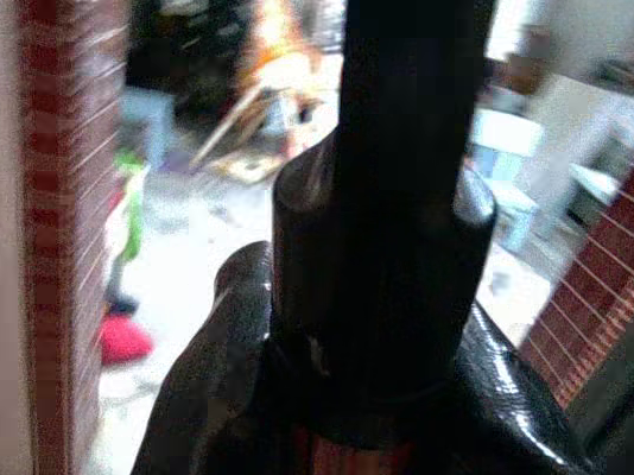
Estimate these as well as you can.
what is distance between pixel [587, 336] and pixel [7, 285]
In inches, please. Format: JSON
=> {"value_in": 38.8}
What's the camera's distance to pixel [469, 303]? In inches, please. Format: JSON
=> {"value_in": 2.3}
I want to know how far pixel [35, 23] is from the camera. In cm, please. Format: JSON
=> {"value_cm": 52.9}
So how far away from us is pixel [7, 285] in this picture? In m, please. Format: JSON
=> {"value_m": 0.691}
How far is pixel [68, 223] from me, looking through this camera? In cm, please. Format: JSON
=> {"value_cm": 64.5}
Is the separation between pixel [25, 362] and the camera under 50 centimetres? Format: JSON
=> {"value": false}
